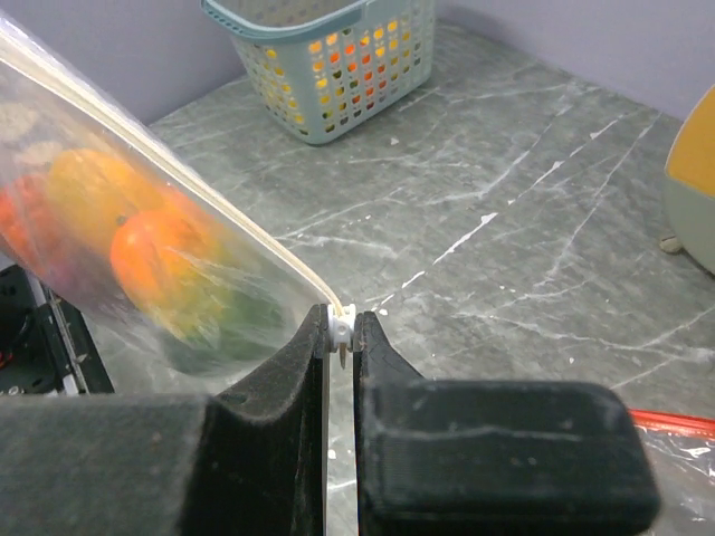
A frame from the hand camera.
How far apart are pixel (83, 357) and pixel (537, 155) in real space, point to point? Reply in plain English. It's about 22.4 inches.
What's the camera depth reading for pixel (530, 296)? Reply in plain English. Somewhere near 16.9 inches.
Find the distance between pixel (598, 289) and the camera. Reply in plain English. Close to 16.7 inches.
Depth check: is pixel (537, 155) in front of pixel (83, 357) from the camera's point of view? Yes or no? no
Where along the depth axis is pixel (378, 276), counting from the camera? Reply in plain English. It's 18.4 inches away.
